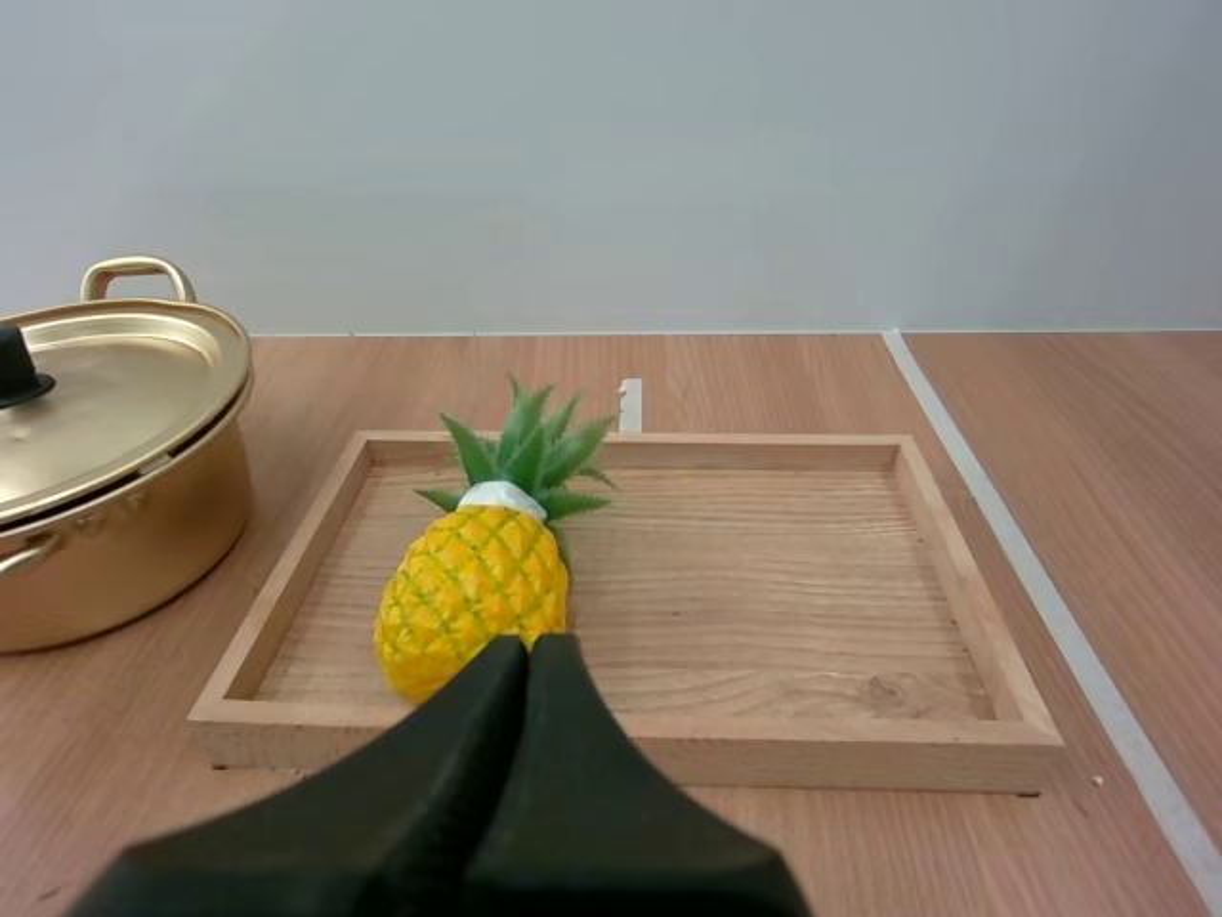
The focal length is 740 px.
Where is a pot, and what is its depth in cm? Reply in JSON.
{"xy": [125, 478], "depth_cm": 24.7}
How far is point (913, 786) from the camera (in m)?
0.22
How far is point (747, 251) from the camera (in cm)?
44.0
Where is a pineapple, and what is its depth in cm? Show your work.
Pixel: (482, 577)
Edge pixels: (427, 527), (567, 572)
Size in the image = √((567 − 427)² + (572 − 527)²) = 147 px
Physical size ≈ 4.6 cm
Depth = focal length × physical size / size in the image = 740 × 4.6 / 147 = 23.2 cm
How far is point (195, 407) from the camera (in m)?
0.28
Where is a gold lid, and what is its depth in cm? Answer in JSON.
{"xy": [146, 371], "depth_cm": 30.4}
